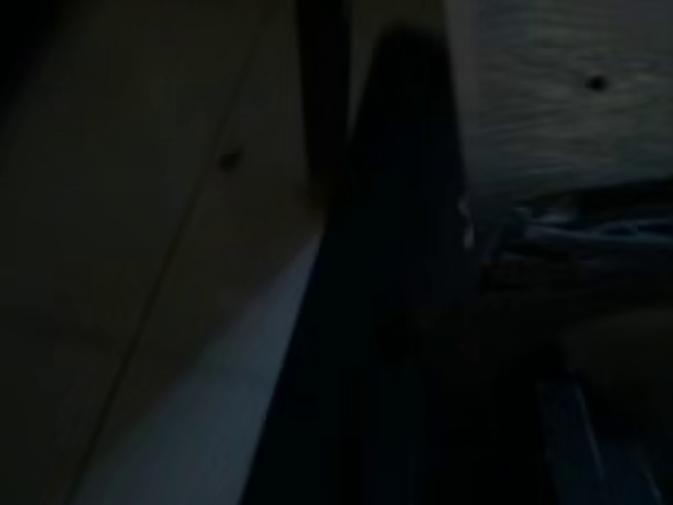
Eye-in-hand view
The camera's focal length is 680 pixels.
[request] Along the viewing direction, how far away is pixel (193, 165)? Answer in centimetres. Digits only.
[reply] 88.2
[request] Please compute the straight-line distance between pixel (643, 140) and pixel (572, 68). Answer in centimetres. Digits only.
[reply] 1.2
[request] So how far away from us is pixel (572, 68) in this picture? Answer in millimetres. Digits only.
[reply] 82
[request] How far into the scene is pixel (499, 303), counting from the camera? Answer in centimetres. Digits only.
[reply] 8.8
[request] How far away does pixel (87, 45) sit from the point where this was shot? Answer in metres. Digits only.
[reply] 0.960
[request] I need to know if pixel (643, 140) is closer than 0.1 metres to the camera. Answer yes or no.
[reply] Yes.
